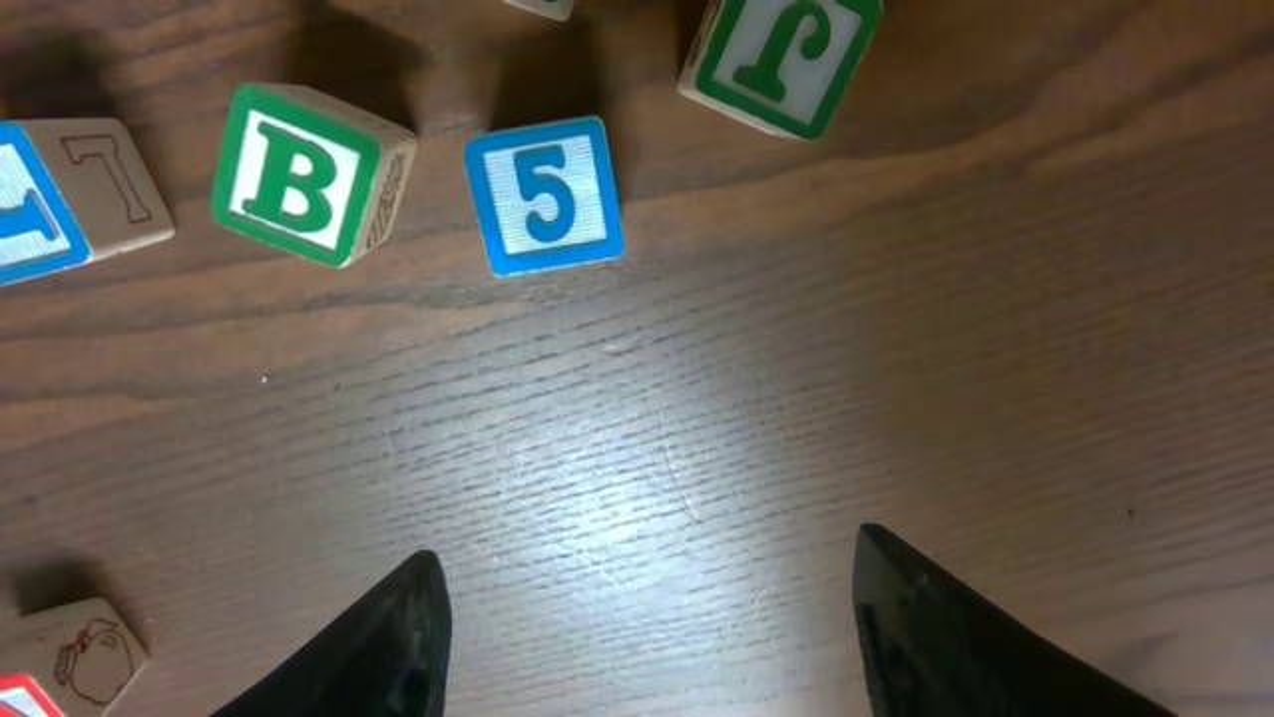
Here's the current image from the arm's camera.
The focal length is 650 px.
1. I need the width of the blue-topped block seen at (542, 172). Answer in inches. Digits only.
1.2
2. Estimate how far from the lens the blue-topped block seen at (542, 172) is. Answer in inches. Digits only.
5.3
